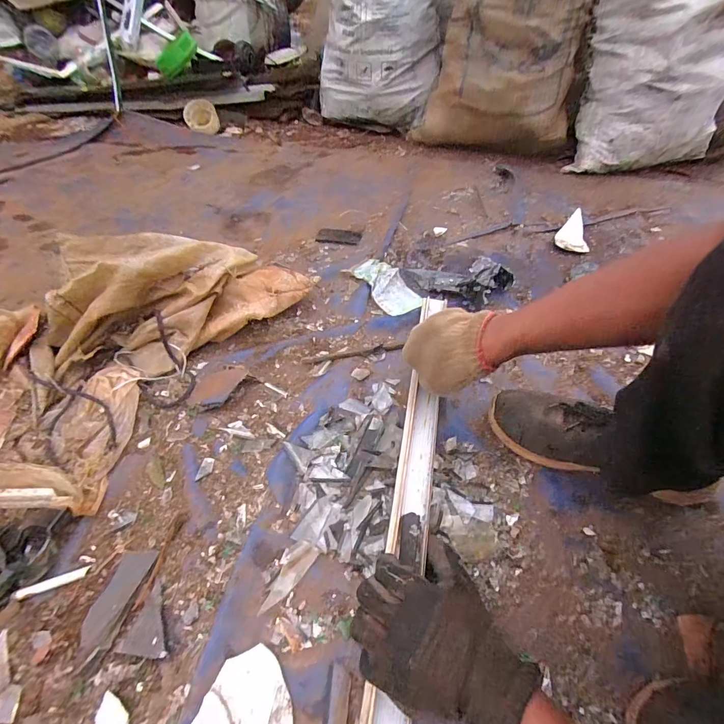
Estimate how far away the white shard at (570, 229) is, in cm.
88.6
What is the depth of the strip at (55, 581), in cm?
38.7
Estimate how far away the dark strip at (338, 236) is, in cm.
83.8
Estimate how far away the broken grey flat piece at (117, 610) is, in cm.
37.8
